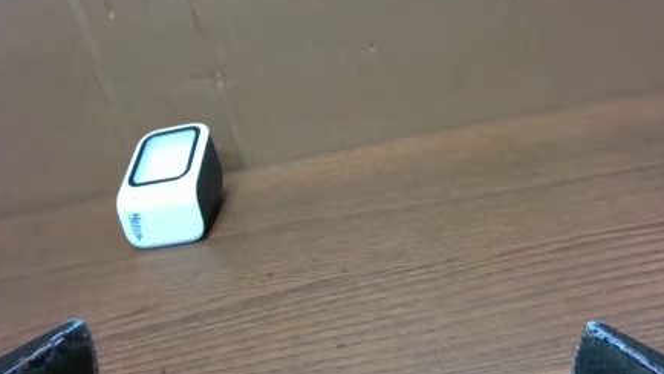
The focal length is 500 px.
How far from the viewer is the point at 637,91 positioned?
0.597m

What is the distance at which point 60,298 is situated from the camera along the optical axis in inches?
19.22

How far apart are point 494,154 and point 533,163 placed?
0.046 metres

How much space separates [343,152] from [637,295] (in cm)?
37.7

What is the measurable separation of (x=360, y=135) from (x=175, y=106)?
0.241 m

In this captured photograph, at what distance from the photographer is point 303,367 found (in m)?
0.341

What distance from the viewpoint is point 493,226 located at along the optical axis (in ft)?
1.412

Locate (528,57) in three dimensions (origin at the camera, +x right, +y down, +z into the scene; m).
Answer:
(0.235, -0.155, 0.584)

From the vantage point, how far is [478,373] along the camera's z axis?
307mm

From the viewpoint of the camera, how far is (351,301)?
39.0 cm

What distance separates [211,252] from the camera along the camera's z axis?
19.58 inches

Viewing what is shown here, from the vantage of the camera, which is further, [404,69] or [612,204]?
[404,69]

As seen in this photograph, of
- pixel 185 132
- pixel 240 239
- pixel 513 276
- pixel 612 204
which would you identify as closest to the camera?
pixel 513 276

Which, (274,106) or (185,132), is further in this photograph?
(274,106)

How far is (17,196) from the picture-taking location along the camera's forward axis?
0.707 meters

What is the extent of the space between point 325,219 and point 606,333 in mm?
418

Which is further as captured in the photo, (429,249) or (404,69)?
(404,69)

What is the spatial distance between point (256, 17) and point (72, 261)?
345 mm

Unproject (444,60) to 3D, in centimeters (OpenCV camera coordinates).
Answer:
(13.6, -15.2, 59.1)

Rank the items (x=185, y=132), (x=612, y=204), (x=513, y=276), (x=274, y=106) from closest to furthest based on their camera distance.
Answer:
(x=513, y=276)
(x=612, y=204)
(x=185, y=132)
(x=274, y=106)

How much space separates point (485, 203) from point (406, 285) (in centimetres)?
13.0

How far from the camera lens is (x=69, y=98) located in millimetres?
636

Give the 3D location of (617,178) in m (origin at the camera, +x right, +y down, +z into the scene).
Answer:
(0.261, -0.008, 0.450)
